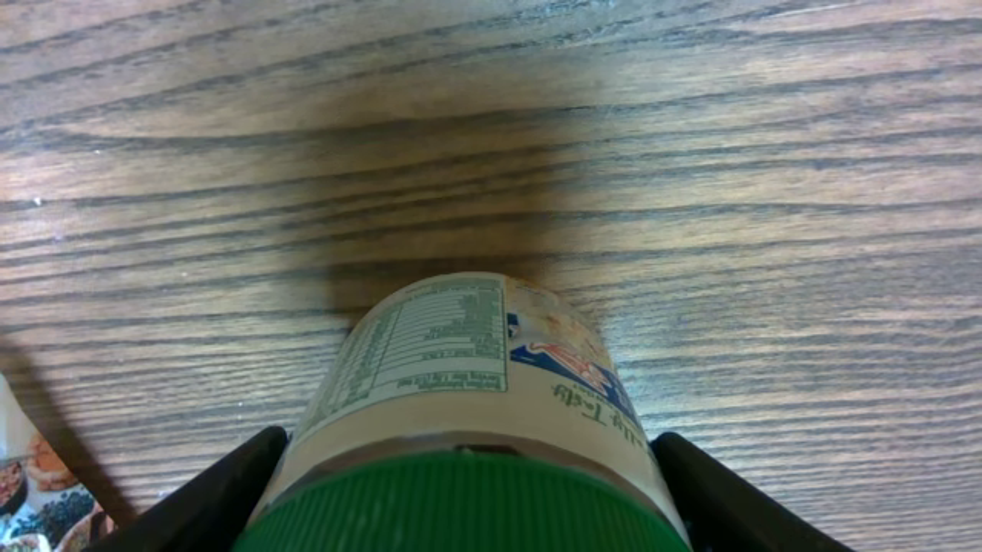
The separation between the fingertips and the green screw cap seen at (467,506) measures 4.0 centimeters.
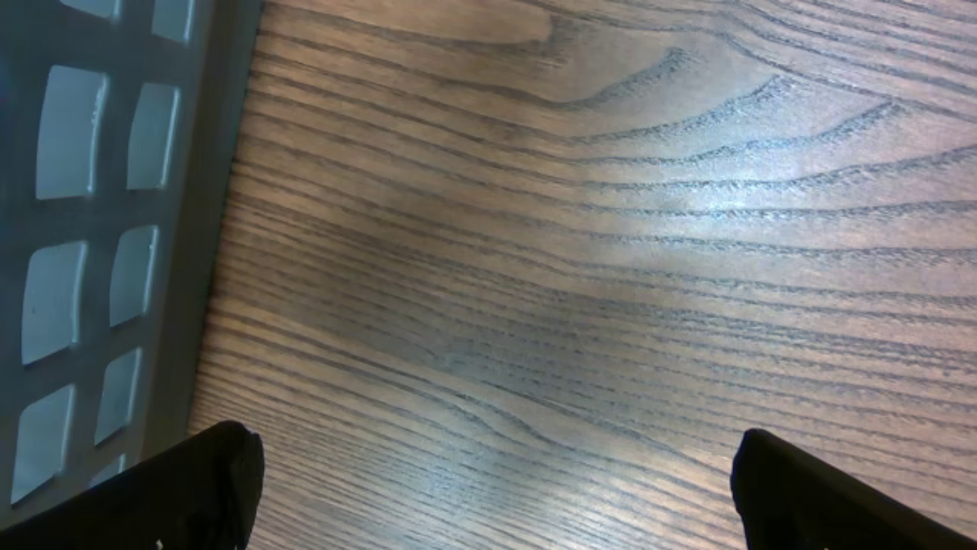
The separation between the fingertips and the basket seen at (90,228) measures 9.8 centimeters.
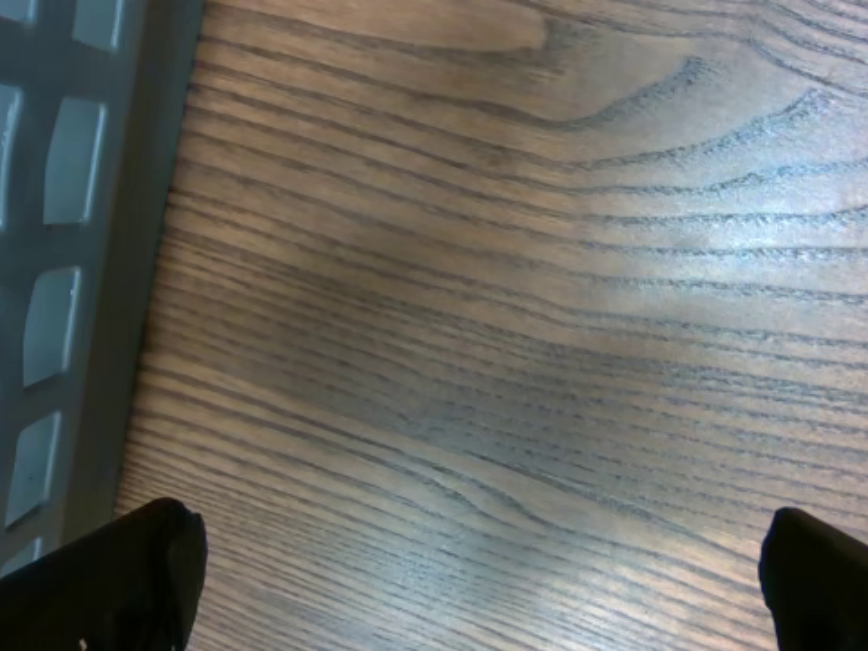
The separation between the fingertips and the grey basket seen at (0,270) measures 9.8 centimeters.
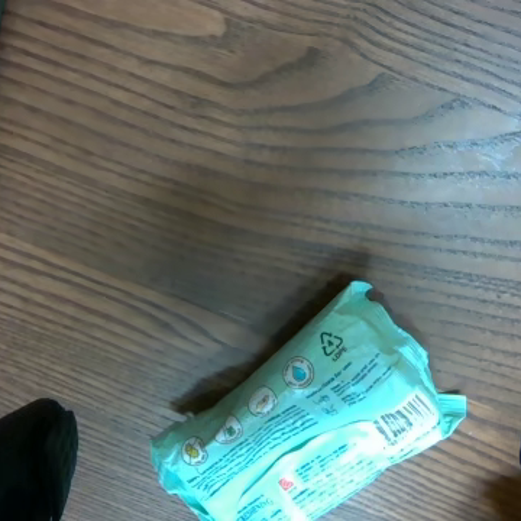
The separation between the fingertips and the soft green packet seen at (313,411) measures 10.2 centimeters.
